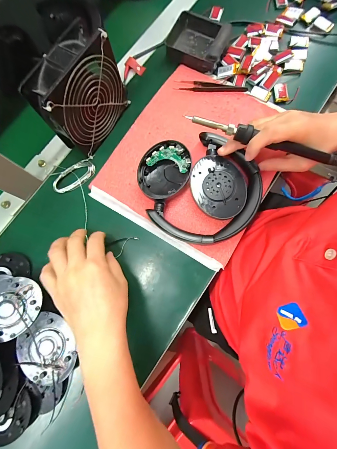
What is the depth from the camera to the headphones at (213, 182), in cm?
30.9
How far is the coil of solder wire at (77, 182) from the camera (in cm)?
33.9
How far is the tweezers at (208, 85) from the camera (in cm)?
36.1
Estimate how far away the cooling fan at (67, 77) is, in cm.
30.5
